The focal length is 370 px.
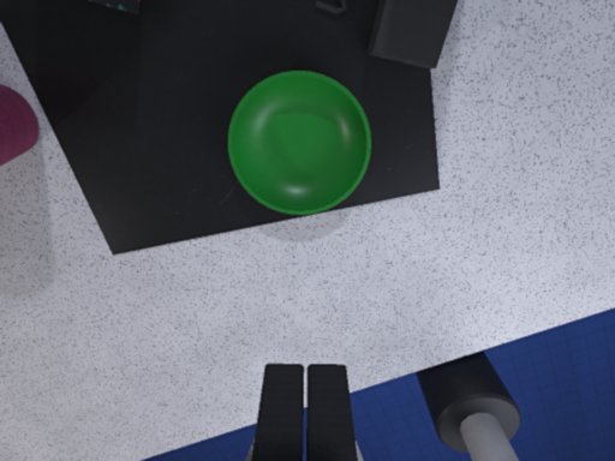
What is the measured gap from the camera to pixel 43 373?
40.0cm

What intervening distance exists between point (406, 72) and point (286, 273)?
19.6cm

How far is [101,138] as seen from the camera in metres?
0.298

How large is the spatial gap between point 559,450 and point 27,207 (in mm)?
1719

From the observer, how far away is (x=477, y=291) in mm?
356

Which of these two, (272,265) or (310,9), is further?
(272,265)

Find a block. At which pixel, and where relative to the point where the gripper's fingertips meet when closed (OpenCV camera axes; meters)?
(411, 30), offset (0.068, -0.166, 0.149)

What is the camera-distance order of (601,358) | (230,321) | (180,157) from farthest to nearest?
(601,358) → (230,321) → (180,157)

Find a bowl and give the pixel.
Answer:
(299, 142)

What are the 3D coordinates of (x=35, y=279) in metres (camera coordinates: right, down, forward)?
(-0.256, 0.046, 0.352)

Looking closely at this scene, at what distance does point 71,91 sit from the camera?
0.931 ft

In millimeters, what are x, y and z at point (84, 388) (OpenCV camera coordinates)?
(-243, 172, 408)

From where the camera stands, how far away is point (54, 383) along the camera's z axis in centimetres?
40.5

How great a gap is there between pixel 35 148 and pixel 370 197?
277 millimetres

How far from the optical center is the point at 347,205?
320 millimetres

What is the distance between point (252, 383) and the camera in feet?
1.327

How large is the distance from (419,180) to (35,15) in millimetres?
309

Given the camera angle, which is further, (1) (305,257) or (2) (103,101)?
(1) (305,257)

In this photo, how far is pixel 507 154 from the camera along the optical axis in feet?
0.996
